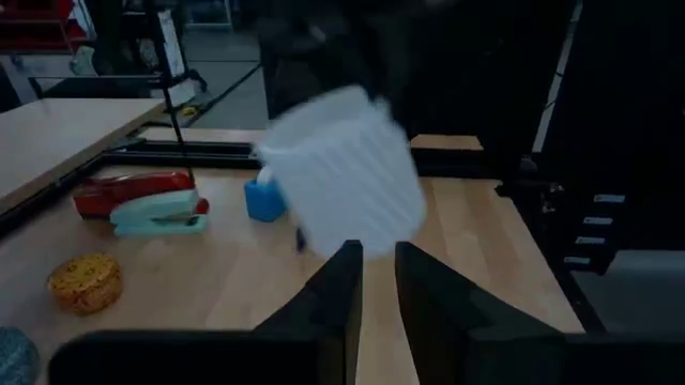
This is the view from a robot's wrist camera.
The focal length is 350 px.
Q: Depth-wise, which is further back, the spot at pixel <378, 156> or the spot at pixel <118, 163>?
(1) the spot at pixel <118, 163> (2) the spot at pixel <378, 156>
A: 1
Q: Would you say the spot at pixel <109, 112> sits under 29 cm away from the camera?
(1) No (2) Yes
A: 1
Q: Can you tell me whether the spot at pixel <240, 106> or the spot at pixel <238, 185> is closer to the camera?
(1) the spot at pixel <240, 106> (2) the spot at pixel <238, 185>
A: 2
